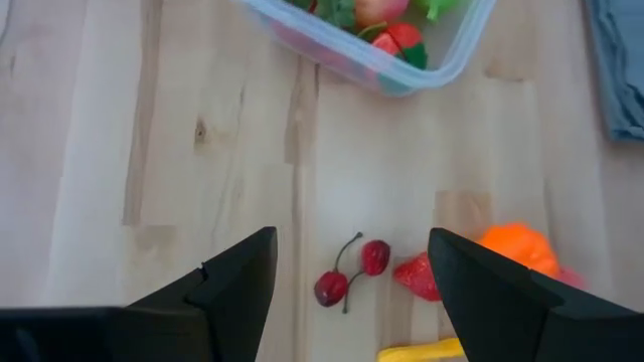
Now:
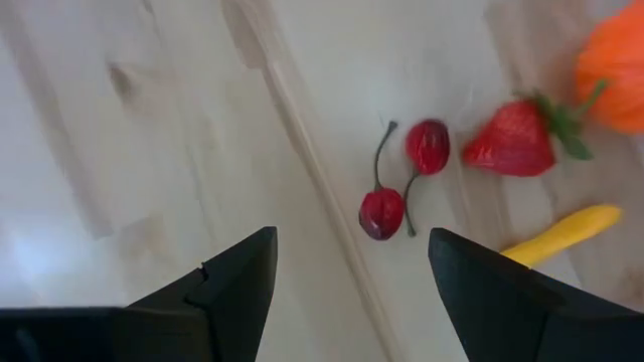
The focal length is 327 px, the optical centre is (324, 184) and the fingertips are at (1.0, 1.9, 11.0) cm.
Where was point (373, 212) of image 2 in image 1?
[326, 285]
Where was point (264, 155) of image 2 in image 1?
[270, 219]
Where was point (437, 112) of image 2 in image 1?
[388, 239]
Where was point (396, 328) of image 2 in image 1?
out of view
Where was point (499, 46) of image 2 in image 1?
[437, 215]
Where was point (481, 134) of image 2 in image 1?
[409, 262]
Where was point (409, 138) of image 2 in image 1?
[366, 247]
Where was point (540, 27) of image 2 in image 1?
[463, 214]
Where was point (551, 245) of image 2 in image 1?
[431, 353]
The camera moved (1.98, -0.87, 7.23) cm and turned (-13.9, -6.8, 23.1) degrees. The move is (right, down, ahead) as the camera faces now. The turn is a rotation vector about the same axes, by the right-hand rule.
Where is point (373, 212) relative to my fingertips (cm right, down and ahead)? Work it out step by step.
Match in image 1: (326, 285)
Lens distortion: small
With the camera's turn undone = (326, 285) rotated by (13.9, 6.8, -23.1) degrees = (386, 189)
Parallax in y = 189 - 212 = -23 px
Pixels from centre = 189 - 184 = 5 px
Depth = (focal length × move down - pixels from centre × move ahead) / parallax = (327 × (-0.87) - 5 × 7.23) / (-23) = (-284.49 - 36.15) / (-23) = -320.64 / (-23) = 13.9 cm
Right of the camera = (x - centre x) × depth / focal length = (373 - 324) × 13.9 / 327 = 2.1 cm
Down from the camera = (y - centre y) × depth / focal length = (212 - 184) × 13.9 / 327 = 1.2 cm
From the fingertips = (right, down, depth) - fingertips = (2.1, 1.2, 13.9) - (1.0, 1.9, 11.0) = (1.1, -0.7, 2.9) cm
Between the fingers? no
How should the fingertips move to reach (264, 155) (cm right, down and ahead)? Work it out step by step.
Match in image 1: (270, 219)
Lens distortion: small
With the camera's turn undone = (270, 219) rotated by (13.9, 6.8, -23.1) degrees = (311, 152)
Parallax in x = 311 - 264 = 47 px
Pixels from centre = 311 - 324 = -13 px
Depth = (focal length × move right - pixels from centre × move ahead) / parallax = (327 × 1.98 - (-13) × 7.23) / 47 = (647.46 - (-93.99)) / 47 = 741.45 / 47 = 15.8 cm
Right of the camera = (x - centre x) × depth / focal length = (264 - 324) × 15.8 / 327 = -2.9 cm
Down from the camera = (y - centre y) × depth / focal length = (155 - 184) × 15.8 / 327 = -1.4 cm
From the fingertips = (right, down, depth) - fingertips = (-2.9, -1.4, 15.8) - (1.0, 1.9, 11.0) = (-3.9, -3.3, 4.8) cm
Between the fingers? no
